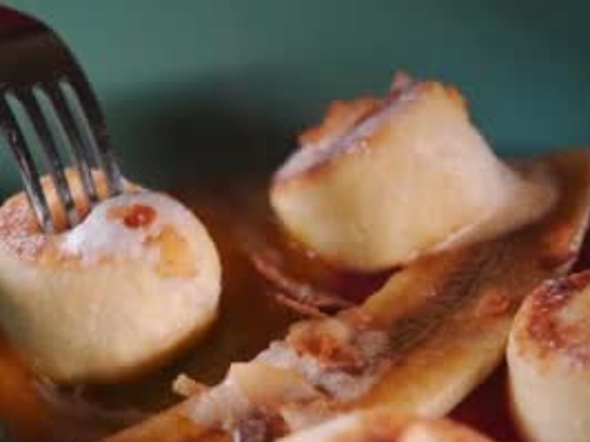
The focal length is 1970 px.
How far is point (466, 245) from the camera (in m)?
0.400
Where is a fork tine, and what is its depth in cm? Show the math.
Location: (49, 152)
Opposite edges: (25, 87), (74, 223)
Size in pixels = sqrt((74 - 25)^2 + (223 - 87)^2) = 145 px
True size ≈ 2.9 cm
Distance from the camera = focal length * true size / size in pixels = 1970 * 2.9 / 145 = 39.4 cm
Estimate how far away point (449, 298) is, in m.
0.387
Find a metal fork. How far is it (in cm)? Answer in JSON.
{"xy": [23, 83], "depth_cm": 40.4}
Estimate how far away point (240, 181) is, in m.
0.429
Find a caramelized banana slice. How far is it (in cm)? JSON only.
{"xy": [287, 392], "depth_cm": 36.5}
